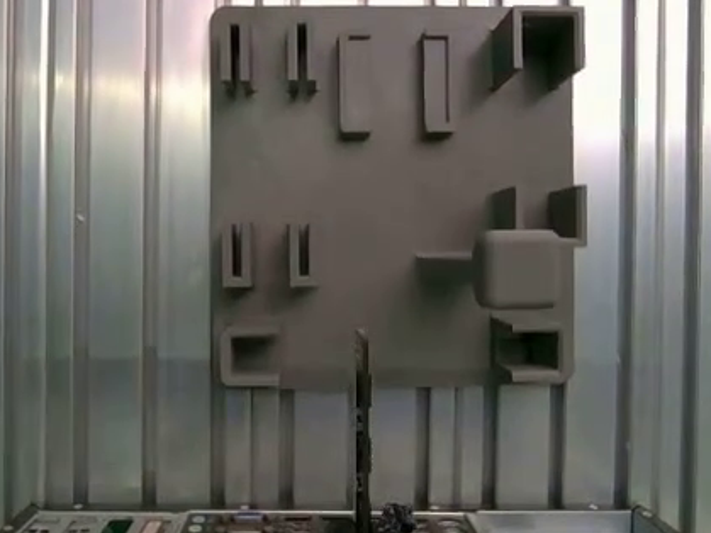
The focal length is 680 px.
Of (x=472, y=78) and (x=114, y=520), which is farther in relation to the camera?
(x=472, y=78)

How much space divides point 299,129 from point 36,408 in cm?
21.9

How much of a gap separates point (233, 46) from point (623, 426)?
312mm

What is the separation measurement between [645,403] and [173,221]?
295 mm

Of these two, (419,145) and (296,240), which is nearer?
(296,240)

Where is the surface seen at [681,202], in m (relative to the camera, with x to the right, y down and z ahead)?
(0.192, -0.037, 0.405)

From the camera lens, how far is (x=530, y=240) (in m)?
0.250

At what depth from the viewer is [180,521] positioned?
0.357 meters

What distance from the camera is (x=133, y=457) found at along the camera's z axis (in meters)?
0.378

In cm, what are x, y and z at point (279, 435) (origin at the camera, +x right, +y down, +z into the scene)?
(-4.5, 9.8, 39.0)

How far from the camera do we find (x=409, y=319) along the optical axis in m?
0.386

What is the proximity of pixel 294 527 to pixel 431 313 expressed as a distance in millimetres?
139

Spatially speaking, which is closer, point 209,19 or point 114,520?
point 114,520

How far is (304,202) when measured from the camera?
1.247 ft

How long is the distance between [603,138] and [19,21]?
344 mm

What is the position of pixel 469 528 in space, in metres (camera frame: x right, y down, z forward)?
(0.061, 0.141, 0.363)

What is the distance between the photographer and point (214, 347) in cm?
37.9

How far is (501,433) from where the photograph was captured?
39.6 cm

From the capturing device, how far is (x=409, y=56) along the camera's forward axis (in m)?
0.384

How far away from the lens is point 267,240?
0.378 m

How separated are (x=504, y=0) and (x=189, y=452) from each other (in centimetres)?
31.8
